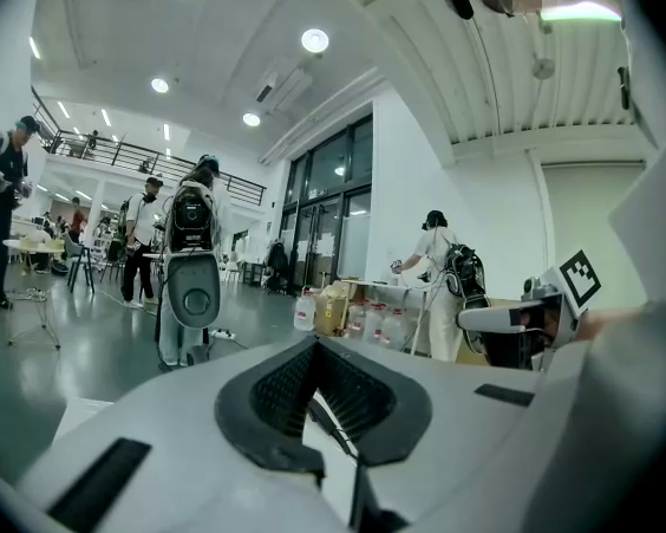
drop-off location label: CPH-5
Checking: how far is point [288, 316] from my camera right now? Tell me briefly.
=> Looks like 2.96 meters.
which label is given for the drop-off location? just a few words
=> it's CPH-5
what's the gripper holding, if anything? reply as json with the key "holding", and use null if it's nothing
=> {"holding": null}
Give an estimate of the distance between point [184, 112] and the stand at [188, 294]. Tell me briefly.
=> Estimated: 7.18 meters.
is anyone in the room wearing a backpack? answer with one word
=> yes
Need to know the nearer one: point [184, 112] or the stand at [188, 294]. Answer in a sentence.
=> The stand at [188, 294] is the nearer one.
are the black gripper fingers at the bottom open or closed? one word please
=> closed
